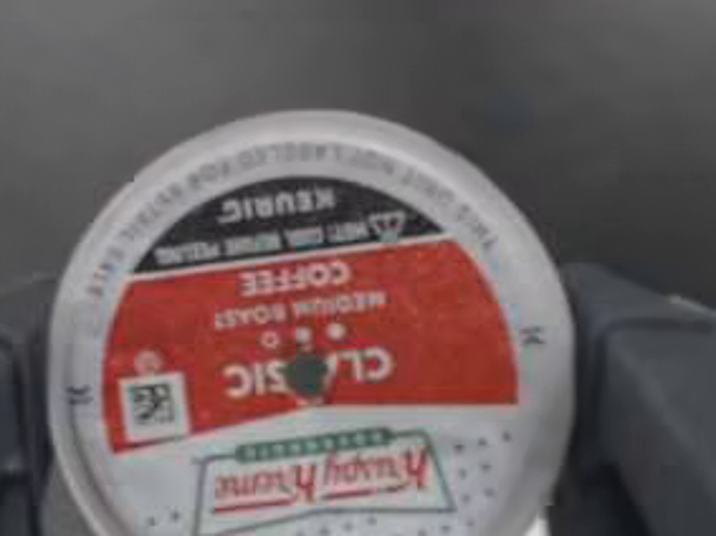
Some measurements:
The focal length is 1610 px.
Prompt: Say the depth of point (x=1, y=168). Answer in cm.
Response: 49 cm

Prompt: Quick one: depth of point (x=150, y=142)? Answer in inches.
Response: 19 in

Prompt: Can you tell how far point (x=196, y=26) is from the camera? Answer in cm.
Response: 51 cm

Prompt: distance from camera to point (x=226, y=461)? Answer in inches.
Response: 4 in

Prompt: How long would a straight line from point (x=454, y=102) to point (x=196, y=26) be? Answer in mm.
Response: 97 mm

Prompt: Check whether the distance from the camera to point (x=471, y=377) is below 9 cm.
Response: no

